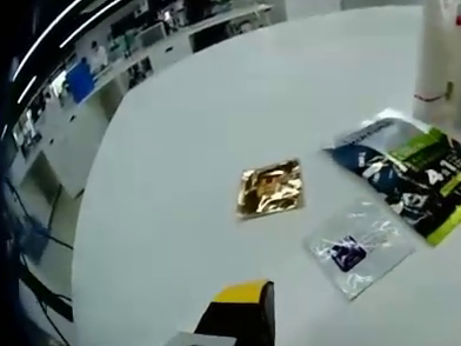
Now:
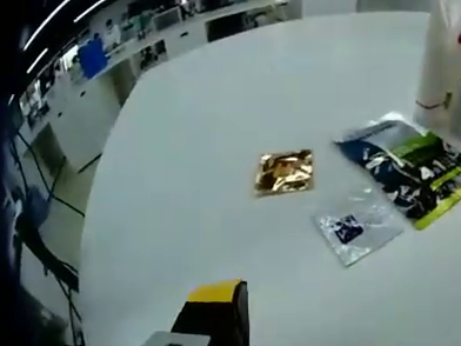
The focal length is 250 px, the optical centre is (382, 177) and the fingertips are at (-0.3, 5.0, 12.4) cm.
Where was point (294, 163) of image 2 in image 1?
[279, 177]
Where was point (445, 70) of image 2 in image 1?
[444, 56]
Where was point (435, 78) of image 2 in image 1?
[435, 66]
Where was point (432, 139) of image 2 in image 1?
[436, 136]
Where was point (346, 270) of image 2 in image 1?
[350, 303]
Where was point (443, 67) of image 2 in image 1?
[443, 53]
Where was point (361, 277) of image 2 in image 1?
[369, 310]
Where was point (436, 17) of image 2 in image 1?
out of view
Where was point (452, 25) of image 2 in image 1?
[448, 5]
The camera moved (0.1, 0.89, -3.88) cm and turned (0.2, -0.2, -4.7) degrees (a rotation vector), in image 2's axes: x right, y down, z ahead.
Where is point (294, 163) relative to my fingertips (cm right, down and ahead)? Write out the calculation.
In image 1: (279, 177)
Lens distortion: small
Corrected for the turn = (279, 177) rotated by (-0.2, 0.2, 4.7) degrees = (280, 169)
Shift in x = 280 - 294 = -14 px
Pixels from centre = 280 - 382 = -102 px
Depth = (focal length * move right - pixels from centre * move ahead) / shift = (250 * 0.1 - (-102) * (-3.88)) / (-14) = (25 - 395.76) / (-14) = -370.76 / (-14) = 26.5 cm
Right of the camera ~ -9.8 cm
Down from the camera ~ -1.5 cm
From the fingertips = (right, down, depth) - fingertips = (-9.8, -1.5, 26.5) - (-0.3, 5.0, 12.4) = (-9.5, -6.5, 14.1) cm
If I closed now, would that point be between the fingertips? no
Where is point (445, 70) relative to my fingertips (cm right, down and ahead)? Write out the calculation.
In image 1: (444, 56)
Lens distortion: too large to triangulate
Depth ~ 27.9 cm
Right of the camera ~ 7.7 cm
Down from the camera ~ -13.1 cm
From the fingertips = (right, down, depth) - fingertips = (7.7, -13.1, 27.9) - (-0.3, 5.0, 12.4) = (8.0, -18.1, 15.5) cm
If I closed now, would that point be between the fingertips? no
